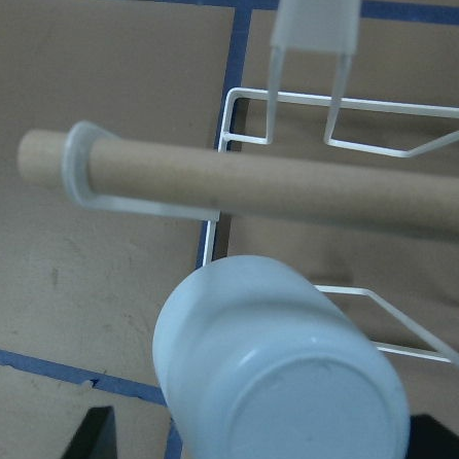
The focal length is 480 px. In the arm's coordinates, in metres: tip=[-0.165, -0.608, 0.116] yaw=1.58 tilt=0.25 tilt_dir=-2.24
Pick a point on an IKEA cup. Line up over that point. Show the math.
IKEA cup: at (276, 397)
Spot straight below the gripper: (258, 418)
Offset right in the picture ≈ 0.010 m
Offset up in the picture ≈ 0.019 m
Picture right, in the arm's axes = (cos(yaw), sin(yaw)) = (cos(1.58), sin(1.58)) = (-0.009, 1.000)
Picture up, in the arm's axes = (-sin(yaw), cos(yaw)) = (-1.000, -0.009)
Move = offset right × picture right + offset up × picture up = 0.010 × (-0.009, 1.000) + 0.019 × (-1.000, -0.009) = (-0.019, 0.010) m
Goal = tip + move = (-0.165, -0.608) + (-0.019, 0.010) = (-0.184, -0.598) m
Distance to move = √((-0.019)² + 0.010²) = 0.021 m
Lined up before moving (within 0.02 m)? 0.021 ≥ 0.02, so no
